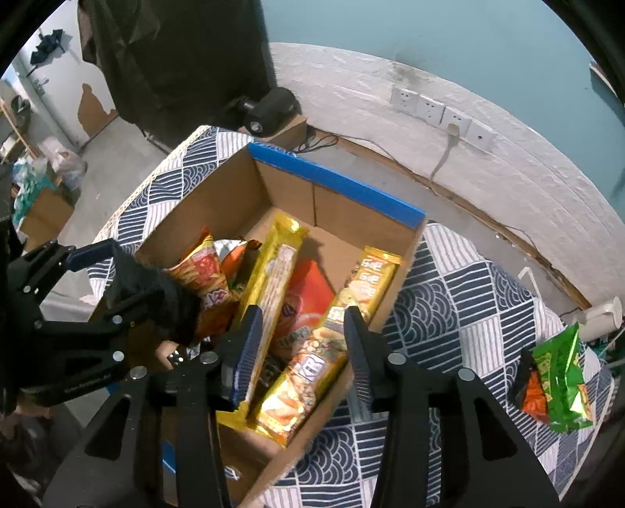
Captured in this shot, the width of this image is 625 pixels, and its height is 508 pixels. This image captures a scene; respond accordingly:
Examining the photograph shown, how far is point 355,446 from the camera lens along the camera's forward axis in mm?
189

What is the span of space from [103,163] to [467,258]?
1.993 metres

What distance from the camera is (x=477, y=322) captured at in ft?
0.754

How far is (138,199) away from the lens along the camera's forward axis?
1.248ft

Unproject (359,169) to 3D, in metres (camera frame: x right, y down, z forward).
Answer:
(0.214, -0.314, 0.845)

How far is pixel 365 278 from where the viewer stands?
9.30 inches

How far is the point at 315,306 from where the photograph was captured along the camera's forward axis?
0.245 m

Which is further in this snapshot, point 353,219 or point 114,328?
point 353,219

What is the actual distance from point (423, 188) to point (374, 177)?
188 mm

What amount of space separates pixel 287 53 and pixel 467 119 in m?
0.655

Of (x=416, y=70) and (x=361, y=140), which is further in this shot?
(x=361, y=140)

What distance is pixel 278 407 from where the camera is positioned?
174mm

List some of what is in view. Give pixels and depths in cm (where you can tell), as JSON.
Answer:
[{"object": "box", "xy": [332, 184], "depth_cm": 24.0}, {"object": "plain gold pack", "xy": [274, 274], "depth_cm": 23.3}, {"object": "green bag", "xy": [563, 375]}, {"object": "nut pack", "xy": [332, 344], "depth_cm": 20.1}, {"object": "cloth", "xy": [469, 297], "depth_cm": 24.0}, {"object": "orange bag", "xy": [203, 274], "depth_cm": 21.0}]

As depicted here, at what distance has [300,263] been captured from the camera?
0.879 ft

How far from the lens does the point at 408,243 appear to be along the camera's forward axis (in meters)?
0.232

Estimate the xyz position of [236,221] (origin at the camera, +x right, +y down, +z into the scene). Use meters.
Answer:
(-0.091, -0.044, 0.324)

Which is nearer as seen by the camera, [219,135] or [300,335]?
[300,335]

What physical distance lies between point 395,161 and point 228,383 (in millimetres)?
908
